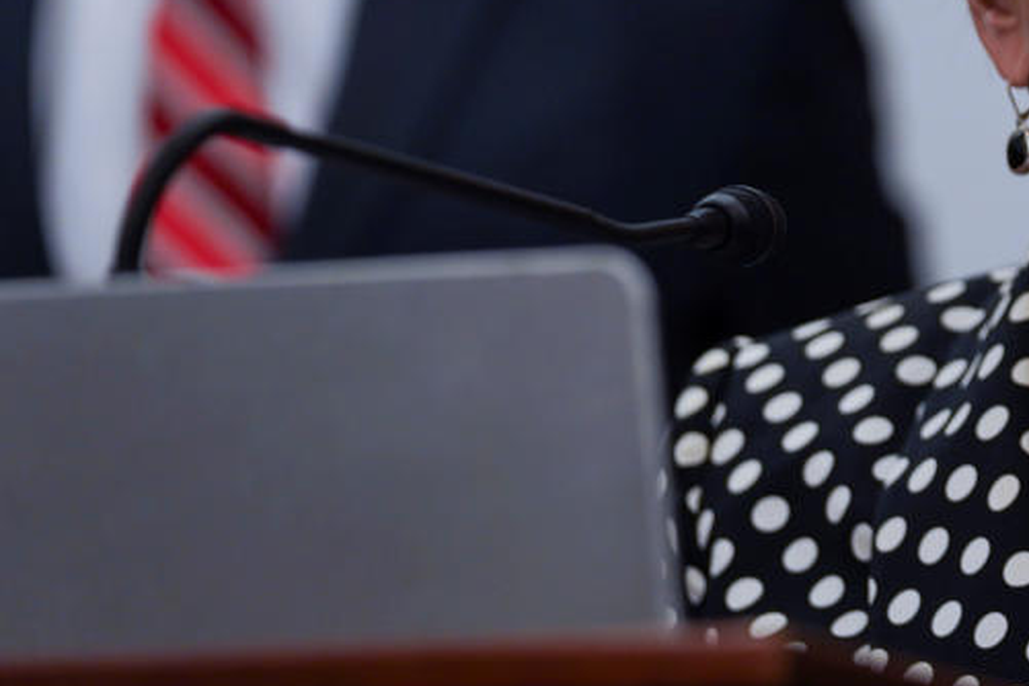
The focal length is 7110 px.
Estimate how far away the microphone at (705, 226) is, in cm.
409.0
